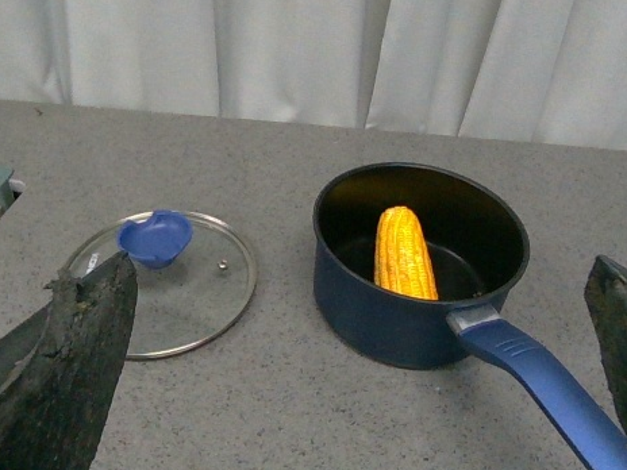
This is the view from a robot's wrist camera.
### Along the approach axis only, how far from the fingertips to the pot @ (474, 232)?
about 31.5 cm

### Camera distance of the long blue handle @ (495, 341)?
about 33.7 cm

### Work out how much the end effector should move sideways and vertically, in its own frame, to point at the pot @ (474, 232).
right by 14.2 cm, down by 22.3 cm

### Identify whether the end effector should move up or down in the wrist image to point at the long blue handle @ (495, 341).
down

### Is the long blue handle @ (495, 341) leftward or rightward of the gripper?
right

